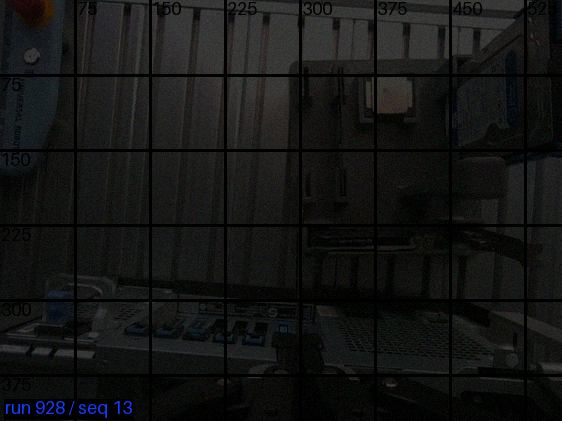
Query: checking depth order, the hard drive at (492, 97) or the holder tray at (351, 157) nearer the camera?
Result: The hard drive.
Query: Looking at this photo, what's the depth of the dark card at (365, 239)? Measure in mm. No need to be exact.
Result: Approximately 303 millimeters.
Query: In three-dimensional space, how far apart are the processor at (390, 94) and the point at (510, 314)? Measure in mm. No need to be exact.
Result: Approximately 244 millimeters.
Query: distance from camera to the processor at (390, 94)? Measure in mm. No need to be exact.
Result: Approximately 363 millimeters.
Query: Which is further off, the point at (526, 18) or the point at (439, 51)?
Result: The point at (439, 51).
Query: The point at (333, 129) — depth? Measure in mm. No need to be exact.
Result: Approximately 376 millimeters.
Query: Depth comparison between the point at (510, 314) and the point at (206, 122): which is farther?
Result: The point at (206, 122).
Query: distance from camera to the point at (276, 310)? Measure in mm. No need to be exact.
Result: Approximately 366 millimeters.
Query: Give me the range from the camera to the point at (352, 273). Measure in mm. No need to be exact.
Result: Approximately 384 millimeters.
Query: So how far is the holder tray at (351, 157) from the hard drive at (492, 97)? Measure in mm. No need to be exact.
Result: Approximately 138 millimeters.
